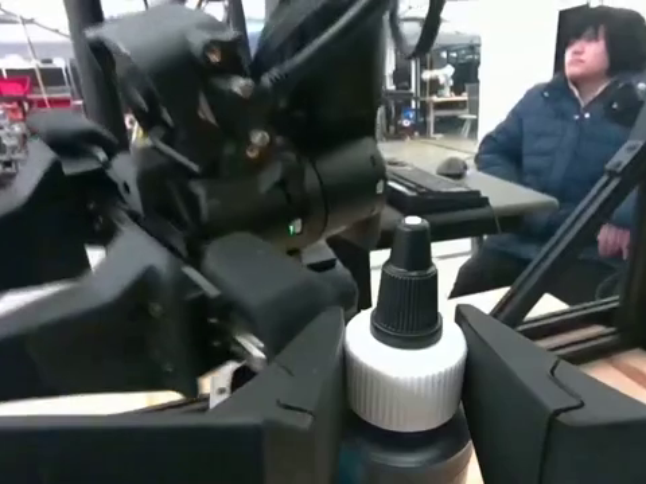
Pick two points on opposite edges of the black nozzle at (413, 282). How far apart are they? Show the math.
True size ≈ 1.2 cm
Edges: (380, 285), (436, 280)
Size in pixels = √((436 − 380)² + (285 − 280)²) = 56 px
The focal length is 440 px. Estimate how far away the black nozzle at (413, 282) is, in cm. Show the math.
Depth = focal length × true size / size in pixels = 440 × 1.2 / 56 = 9.4 cm
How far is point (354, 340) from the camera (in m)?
0.092
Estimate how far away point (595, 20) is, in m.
1.009
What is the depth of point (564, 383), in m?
0.067
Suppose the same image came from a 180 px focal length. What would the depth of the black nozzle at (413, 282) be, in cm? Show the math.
Depth = focal length × true size / size in pixels = 180 × 1.2 / 56 = 3.9 cm
